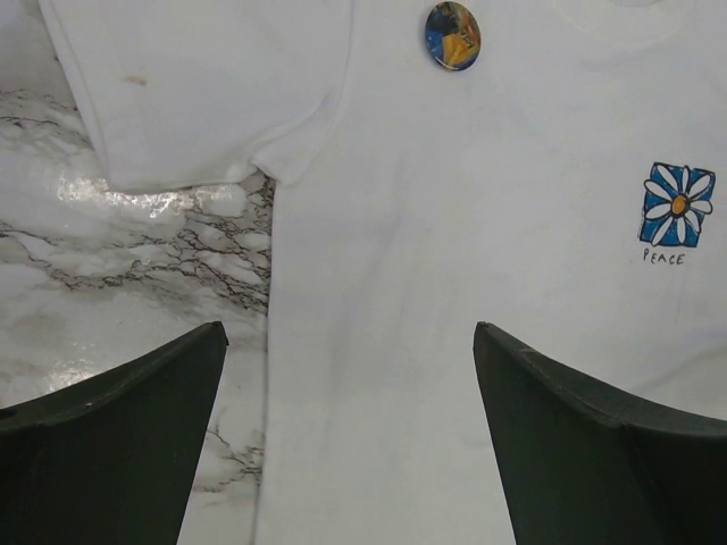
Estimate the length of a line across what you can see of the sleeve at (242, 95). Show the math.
Actual span ≈ 14.9 cm
Opposite edges: (74, 95), (340, 95)
Apparent span = 340 - 74 = 266 px
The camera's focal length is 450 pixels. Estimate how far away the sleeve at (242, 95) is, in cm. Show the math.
Distance from the camera = focal length × actual span / apparent span = 450 × 14.9 / 266 = 25.2 cm
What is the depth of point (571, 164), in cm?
34.6
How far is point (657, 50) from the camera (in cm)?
35.9
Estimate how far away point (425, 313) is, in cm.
32.0
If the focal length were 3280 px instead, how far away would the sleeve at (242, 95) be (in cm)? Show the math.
Distance from the camera = focal length × actual span / apparent span = 3280 × 14.9 / 266 = 183.7 cm
